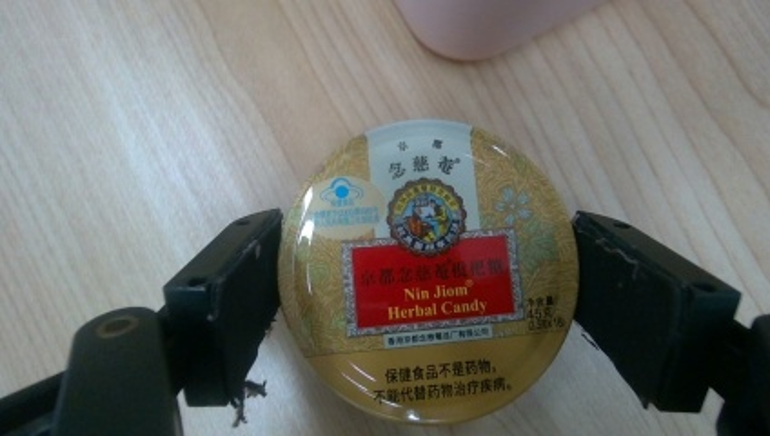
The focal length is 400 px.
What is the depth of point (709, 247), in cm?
11.9
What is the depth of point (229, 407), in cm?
10.8
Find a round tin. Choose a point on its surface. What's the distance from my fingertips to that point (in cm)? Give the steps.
Where the fingertips would meet: at (415, 240), depth ≈ 11.2 cm
Round tin: at (429, 262), depth ≈ 8.0 cm
Ahead = object depth − fingertip depth = 8.0 − 11.2 = -3.2 cm
Right of the fingertips ≈ 0.0 cm
Down from the fingertips ≈ 0.3 cm
Distance = √(ahead² + right² + down²) = √((-3.2)² + 0.0² + 0.3²) = 3.2 cm
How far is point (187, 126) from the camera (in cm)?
11.5
